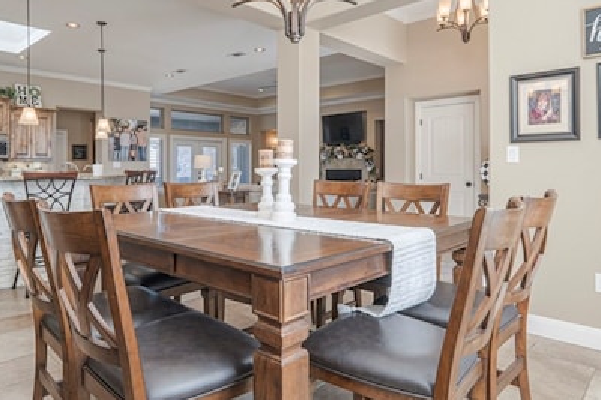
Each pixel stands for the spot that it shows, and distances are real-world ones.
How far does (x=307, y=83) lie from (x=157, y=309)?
3140 millimetres

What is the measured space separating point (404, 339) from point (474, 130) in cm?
465

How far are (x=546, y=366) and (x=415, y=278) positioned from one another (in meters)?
1.56

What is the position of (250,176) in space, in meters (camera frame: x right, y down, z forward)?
(-1.52, -0.70, 12.18)

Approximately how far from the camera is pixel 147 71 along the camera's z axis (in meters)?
6.95

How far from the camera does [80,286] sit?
1096 mm

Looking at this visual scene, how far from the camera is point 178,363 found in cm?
112

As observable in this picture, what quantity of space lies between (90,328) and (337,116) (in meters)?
9.06

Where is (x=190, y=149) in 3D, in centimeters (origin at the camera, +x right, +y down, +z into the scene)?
(-291, -133, 1071)

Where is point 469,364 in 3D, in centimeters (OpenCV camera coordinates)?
(46, 45, 125)

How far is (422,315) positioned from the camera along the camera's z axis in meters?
1.61

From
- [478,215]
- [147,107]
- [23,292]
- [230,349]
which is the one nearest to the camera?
[478,215]

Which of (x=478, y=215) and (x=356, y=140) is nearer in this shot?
(x=478, y=215)

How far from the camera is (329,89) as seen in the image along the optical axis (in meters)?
9.69

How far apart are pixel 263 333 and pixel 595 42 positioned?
280 centimetres

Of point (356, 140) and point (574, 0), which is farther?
point (356, 140)

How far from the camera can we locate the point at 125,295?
3.15ft

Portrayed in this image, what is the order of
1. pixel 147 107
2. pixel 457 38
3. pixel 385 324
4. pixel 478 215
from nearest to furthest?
pixel 478 215
pixel 385 324
pixel 457 38
pixel 147 107

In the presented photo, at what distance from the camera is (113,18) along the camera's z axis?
4.51m

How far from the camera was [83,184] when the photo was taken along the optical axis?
425cm

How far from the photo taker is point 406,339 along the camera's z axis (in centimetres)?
134

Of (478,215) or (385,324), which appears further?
(385,324)

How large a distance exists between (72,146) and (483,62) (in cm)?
765
